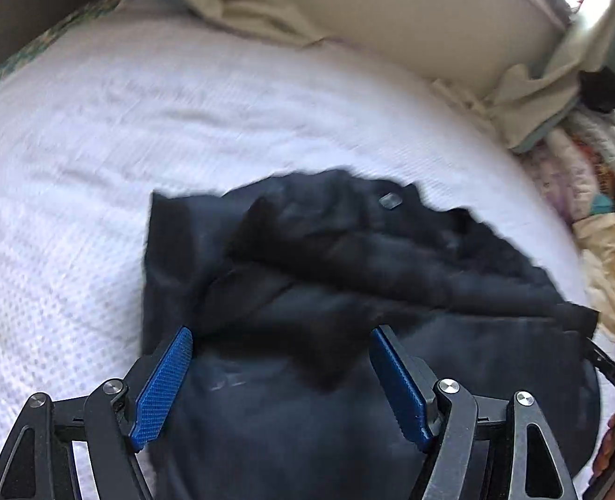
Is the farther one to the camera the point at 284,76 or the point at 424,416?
the point at 284,76

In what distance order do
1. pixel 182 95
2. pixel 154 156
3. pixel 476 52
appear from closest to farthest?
pixel 154 156, pixel 182 95, pixel 476 52

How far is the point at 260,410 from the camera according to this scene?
124mm

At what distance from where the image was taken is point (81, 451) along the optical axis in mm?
93

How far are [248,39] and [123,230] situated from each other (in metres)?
0.511

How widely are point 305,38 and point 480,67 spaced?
0.580m

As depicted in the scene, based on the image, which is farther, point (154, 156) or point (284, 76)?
point (284, 76)

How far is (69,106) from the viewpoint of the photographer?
0.783ft

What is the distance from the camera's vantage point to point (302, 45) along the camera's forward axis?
20.40 inches

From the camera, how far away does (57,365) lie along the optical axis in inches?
4.54

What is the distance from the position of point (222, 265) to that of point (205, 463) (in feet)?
0.336

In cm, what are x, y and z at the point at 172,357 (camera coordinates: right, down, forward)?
(-4.6, 3.7, 8.7)

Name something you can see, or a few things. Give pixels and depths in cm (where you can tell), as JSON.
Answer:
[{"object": "large black jacket", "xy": [334, 264]}, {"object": "white mattress", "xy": [77, 147], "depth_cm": 21.4}]

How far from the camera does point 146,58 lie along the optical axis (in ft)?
1.119

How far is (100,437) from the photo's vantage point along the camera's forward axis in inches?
1.74

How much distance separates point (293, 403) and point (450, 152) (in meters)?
0.499

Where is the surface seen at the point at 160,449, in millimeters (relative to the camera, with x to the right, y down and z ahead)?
(-72, 103, 107)

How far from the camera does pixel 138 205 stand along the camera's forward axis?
208mm
